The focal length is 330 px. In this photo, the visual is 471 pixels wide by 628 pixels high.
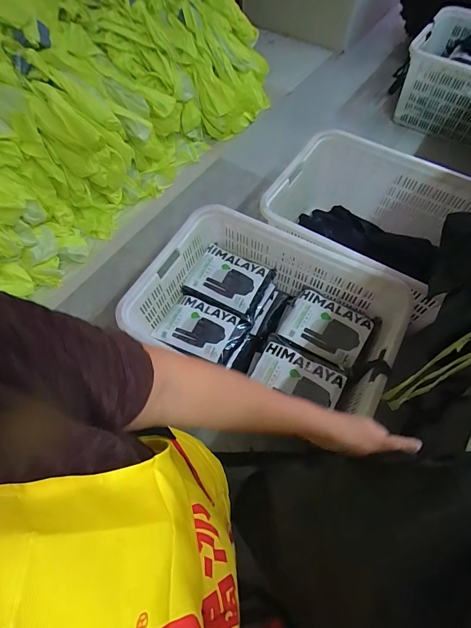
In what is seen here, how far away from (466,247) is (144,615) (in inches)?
32.98

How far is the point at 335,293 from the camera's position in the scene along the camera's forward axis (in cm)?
121.4

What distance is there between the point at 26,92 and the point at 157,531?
157.9 cm

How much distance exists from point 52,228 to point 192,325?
826mm

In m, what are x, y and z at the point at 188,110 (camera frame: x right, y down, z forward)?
(-0.245, -1.061, 1.725)

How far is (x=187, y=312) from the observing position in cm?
124.7

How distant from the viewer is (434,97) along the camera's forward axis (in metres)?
1.87

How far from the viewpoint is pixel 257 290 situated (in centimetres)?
123.5

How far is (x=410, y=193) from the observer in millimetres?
1432

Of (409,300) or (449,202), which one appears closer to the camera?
(409,300)

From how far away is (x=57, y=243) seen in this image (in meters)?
1.47

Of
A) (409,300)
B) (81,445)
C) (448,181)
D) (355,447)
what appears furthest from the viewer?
(448,181)

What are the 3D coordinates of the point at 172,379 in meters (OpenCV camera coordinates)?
(-0.063, 0.065, 0.330)

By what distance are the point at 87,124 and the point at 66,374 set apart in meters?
1.49

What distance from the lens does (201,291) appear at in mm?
1255

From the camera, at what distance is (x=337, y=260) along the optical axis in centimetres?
113.7

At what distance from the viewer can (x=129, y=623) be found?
16.4 cm

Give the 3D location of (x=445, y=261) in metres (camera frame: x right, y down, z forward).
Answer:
(0.493, -0.124, 0.776)

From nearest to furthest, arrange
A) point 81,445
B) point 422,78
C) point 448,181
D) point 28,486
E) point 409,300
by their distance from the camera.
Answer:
point 28,486, point 81,445, point 409,300, point 448,181, point 422,78

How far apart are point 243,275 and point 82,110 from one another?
3.019 ft

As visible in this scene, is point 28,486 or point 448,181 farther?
point 448,181

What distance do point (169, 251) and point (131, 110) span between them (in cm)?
77.4

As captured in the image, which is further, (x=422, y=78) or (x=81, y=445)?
(x=422, y=78)
